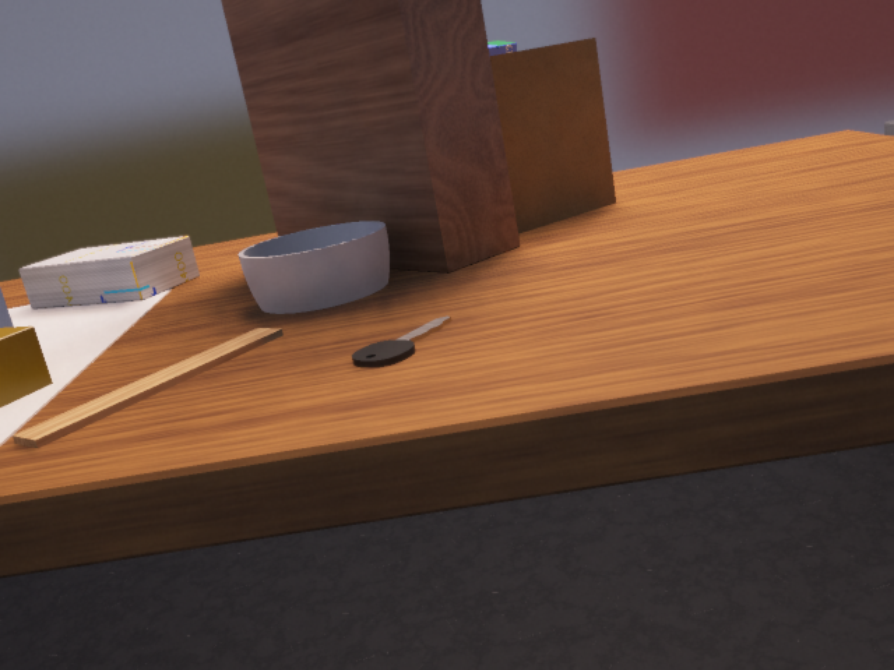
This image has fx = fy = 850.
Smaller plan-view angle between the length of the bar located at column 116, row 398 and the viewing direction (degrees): 39
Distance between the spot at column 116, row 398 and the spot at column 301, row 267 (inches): 4.8
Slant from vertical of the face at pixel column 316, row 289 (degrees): 11
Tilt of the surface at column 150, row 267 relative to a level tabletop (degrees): 90
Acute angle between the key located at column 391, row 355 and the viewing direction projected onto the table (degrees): 41
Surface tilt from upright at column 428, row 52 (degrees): 0
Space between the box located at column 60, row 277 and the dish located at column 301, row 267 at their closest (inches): 4.3
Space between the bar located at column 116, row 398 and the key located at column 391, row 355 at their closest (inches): 2.7
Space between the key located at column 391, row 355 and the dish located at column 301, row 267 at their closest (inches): 3.3
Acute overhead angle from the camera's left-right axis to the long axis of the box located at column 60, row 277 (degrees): 24
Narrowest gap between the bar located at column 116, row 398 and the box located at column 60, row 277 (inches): 6.9
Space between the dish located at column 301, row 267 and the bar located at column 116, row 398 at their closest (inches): 1.3
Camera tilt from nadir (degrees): 74
